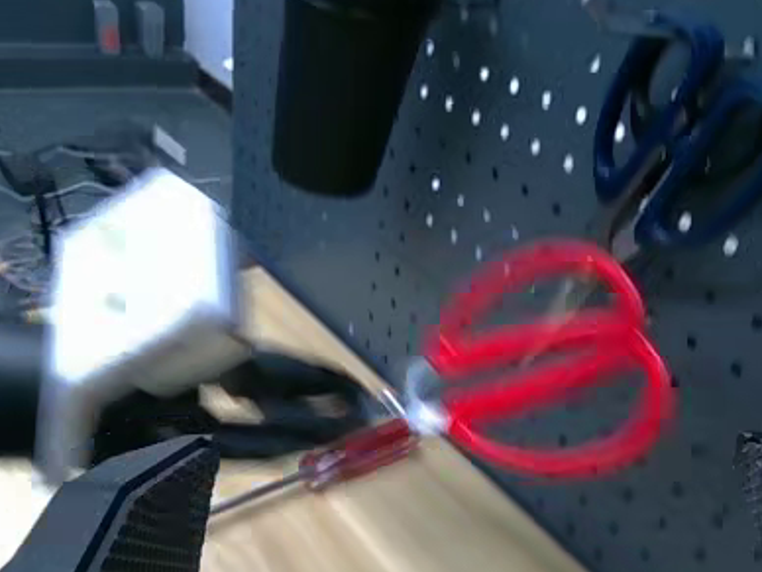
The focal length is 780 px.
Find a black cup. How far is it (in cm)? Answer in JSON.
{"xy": [354, 28], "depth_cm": 33.6}
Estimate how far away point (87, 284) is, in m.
0.211
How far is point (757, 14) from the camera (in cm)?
27.0
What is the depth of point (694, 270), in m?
0.317
